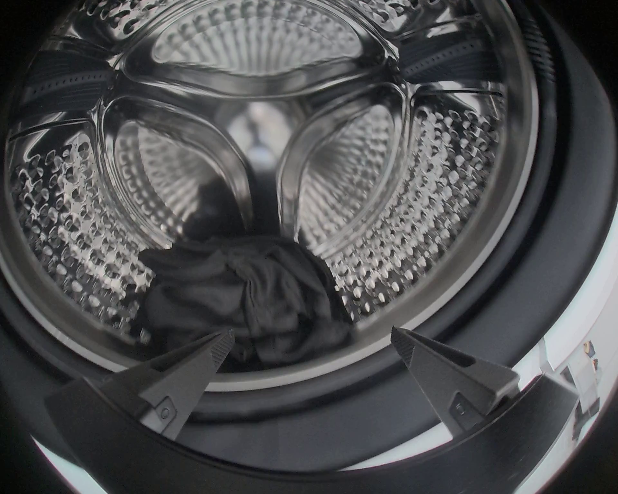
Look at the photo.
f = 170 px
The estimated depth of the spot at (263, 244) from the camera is 0.181 meters.
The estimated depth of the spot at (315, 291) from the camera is 0.151 meters.
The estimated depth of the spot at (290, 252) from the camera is 0.176 meters.
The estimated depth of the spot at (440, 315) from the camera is 0.098 meters.
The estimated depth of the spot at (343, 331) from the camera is 0.131 meters.
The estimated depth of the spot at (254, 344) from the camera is 0.113 meters.
